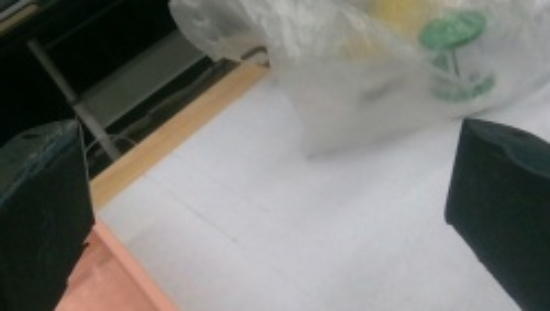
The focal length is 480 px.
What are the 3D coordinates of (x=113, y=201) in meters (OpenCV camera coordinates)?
(-0.141, 0.041, 0.408)

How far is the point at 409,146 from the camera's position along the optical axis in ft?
1.043

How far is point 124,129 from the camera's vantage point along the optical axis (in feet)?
5.780

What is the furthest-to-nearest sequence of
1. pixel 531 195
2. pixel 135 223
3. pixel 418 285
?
1. pixel 135 223
2. pixel 418 285
3. pixel 531 195

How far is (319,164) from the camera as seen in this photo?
340 millimetres

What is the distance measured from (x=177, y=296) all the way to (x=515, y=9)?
0.886ft

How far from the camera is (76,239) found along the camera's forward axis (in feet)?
0.298

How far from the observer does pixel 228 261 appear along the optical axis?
29.9 centimetres

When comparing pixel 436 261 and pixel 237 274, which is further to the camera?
pixel 237 274

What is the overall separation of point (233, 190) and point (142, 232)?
0.077 m

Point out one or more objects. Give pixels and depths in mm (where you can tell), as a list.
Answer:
- clear plastic bag (394,14)
- green lid (453,27): 302 mm

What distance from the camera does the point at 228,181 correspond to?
0.365 meters

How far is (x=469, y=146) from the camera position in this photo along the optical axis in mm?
99

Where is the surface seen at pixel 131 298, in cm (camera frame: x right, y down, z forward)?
(-9.3, 9.3, 30.1)

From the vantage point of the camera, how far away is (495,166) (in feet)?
0.299

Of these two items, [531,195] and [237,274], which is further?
[237,274]

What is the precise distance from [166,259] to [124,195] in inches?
4.38

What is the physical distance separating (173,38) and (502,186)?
70.76 inches
